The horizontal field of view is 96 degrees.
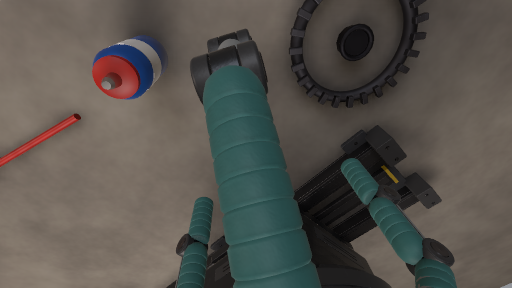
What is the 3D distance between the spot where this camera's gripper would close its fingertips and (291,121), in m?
0.327

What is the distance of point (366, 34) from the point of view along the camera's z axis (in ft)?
1.279

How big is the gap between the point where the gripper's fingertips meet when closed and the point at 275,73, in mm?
295

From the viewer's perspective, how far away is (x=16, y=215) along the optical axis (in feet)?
1.847

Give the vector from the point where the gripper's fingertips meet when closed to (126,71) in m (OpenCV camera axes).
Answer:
(-0.164, -0.092, 0.107)

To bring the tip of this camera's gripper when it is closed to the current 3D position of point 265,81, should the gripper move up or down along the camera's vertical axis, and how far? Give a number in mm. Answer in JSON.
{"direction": "up", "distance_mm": 20}

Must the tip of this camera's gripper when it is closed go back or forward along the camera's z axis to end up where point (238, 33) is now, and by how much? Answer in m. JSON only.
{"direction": "back", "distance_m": 0.082}

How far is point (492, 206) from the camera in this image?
701mm

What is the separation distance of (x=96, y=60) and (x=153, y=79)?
0.225 feet

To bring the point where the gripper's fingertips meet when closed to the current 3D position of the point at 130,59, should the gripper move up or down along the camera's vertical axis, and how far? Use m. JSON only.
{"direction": "up", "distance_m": 0.109}

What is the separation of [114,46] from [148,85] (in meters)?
0.058

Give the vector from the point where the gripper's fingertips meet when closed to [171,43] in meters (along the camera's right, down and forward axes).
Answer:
(-0.150, -0.174, 0.218)

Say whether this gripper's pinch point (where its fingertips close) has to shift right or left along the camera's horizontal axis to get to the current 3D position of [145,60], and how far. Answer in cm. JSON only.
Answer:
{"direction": "left", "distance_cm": 15.3}

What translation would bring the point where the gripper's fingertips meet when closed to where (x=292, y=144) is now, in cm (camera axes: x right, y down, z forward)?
(7.5, -0.3, 34.7)

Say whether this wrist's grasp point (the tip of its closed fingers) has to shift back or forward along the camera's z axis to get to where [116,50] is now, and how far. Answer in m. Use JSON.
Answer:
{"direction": "forward", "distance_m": 0.110}

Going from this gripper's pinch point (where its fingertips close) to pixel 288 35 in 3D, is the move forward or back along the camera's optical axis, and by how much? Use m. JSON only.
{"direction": "forward", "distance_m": 0.227}

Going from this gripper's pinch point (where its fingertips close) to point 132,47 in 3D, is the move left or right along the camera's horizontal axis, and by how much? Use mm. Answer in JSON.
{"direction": "left", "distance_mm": 169}

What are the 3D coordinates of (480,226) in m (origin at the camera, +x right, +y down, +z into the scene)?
(0.722, 0.265, 0.751)

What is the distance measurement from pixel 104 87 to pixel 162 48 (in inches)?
5.86

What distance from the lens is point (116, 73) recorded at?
282mm
